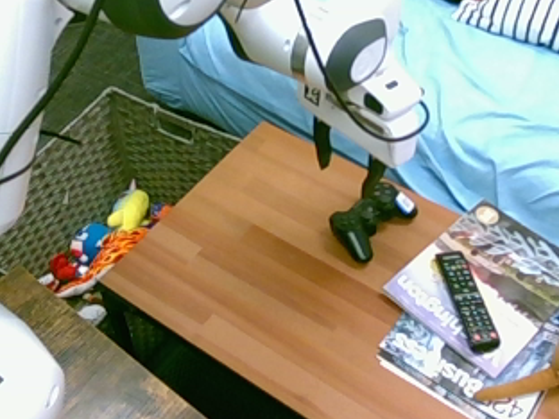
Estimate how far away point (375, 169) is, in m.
0.964
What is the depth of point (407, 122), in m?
0.889
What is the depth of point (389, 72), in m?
0.892
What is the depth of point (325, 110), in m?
0.988
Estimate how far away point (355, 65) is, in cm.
78.4
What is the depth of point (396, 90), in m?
0.880
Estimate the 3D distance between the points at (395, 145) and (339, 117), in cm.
10.5
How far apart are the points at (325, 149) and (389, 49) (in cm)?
21.6
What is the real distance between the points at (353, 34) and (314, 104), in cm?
24.0
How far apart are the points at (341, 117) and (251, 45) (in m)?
0.201
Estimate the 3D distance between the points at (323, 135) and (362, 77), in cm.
23.0
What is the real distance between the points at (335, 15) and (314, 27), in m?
0.028
